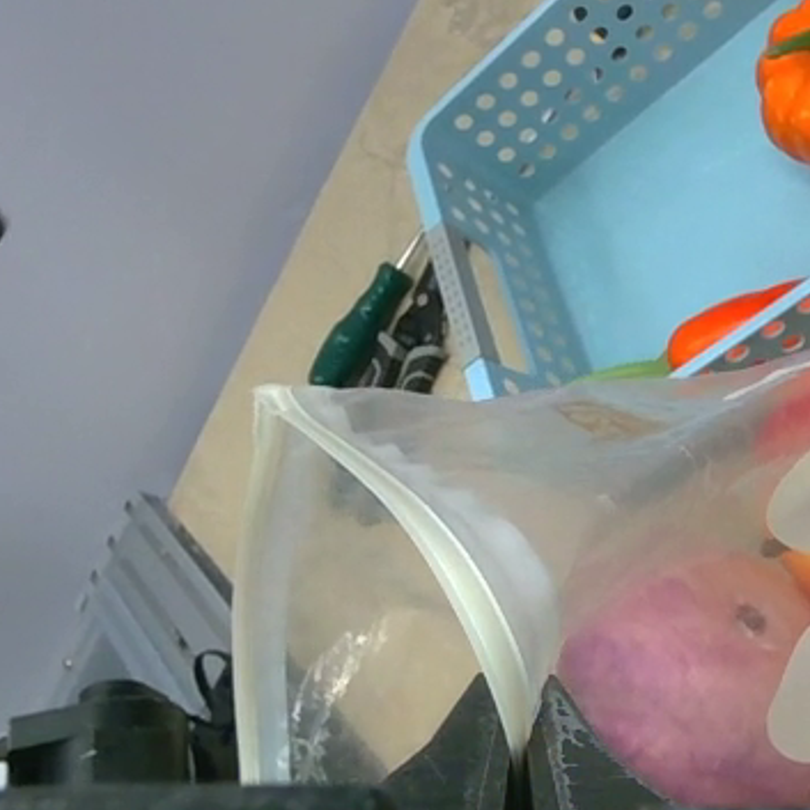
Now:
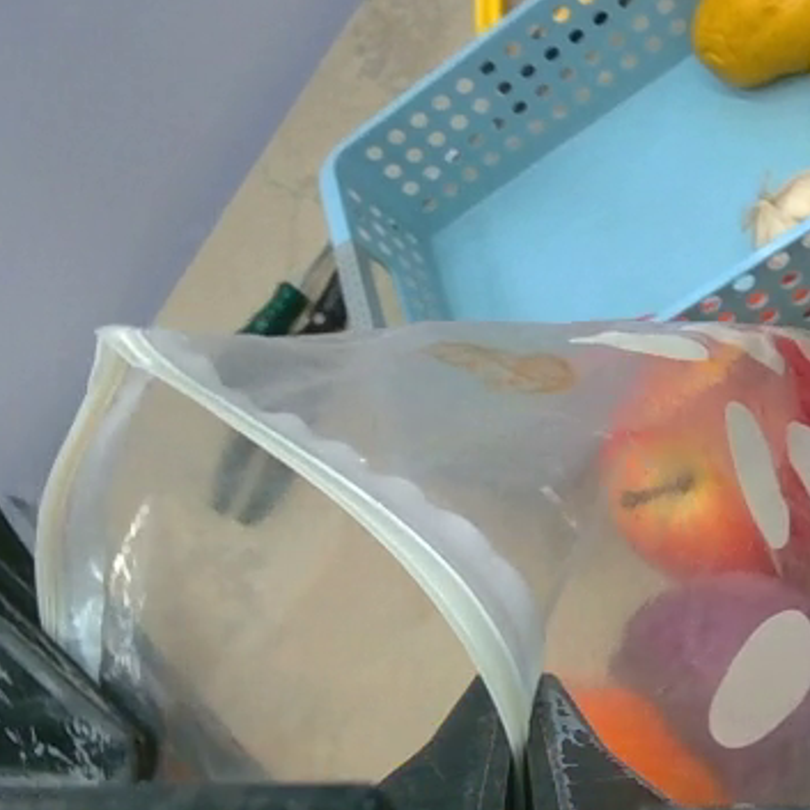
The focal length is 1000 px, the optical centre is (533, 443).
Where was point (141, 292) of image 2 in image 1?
[246, 280]
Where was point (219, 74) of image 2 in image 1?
[305, 44]
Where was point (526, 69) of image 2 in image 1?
[622, 11]
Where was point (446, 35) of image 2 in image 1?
out of view
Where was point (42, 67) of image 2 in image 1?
[125, 61]
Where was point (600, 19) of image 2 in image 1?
out of view
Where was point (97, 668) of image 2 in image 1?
out of view
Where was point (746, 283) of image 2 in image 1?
out of view
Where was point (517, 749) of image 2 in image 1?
on the gripper
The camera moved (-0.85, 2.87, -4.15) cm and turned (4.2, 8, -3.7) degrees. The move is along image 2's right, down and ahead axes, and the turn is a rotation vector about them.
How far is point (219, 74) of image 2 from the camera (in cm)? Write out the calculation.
Same point in image 1: (305, 44)
Lens distortion: small
Without the rotation = (305, 44) rotated by (-4.2, -8, 3.7) degrees = (186, 94)
Parallax in x = 186 − 219 = -33 px
Pixels from centre = 186 − 533 = -347 px
Depth = (focal length × move right − pixels from centre × move ahead) ÷ parallax = (1000 × (-0.85) − (-347) × (-4.15)) ÷ (-33) = (-850 − 1440.05) ÷ (-33) = -2290.05 ÷ (-33) = 69.4 cm
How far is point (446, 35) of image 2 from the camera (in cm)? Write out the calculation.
Same point in image 1: out of view, so can't triangulate
Depth by eye ≈ 65.6 cm
